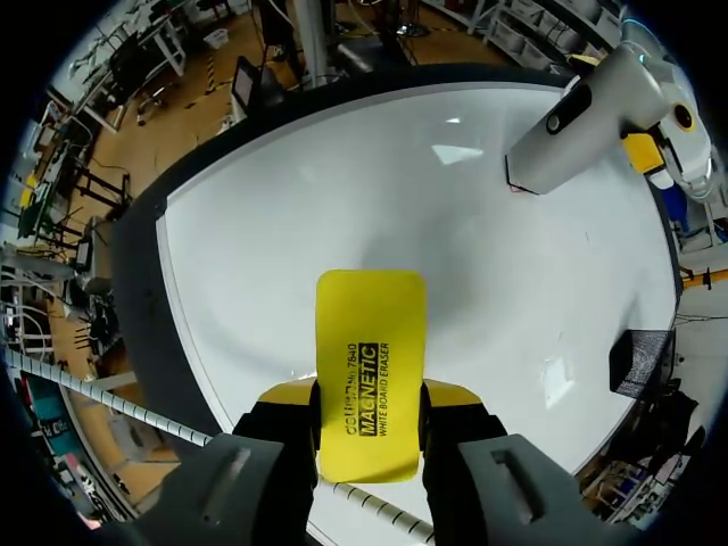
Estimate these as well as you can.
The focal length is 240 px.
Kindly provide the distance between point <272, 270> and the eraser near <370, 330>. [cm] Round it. Roughly 13 centimetres in a straight line.
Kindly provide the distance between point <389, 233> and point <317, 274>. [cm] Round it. Roughly 7 centimetres in a straight line.
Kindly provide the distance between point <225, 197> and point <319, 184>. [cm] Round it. Roughly 10 centimetres in a straight line.
